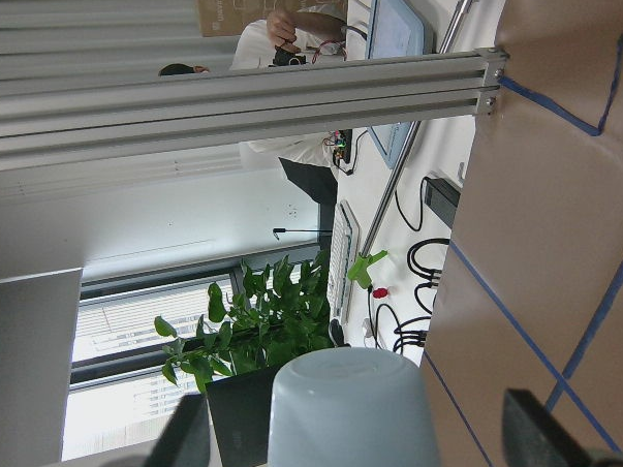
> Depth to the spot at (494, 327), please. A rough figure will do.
60 centimeters
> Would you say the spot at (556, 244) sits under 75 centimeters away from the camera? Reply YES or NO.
YES
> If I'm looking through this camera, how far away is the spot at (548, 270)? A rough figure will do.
49 centimeters
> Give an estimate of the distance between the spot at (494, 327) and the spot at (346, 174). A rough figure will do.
76 centimeters
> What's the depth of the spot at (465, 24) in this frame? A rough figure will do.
68 centimeters
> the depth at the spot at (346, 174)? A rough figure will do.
129 centimeters
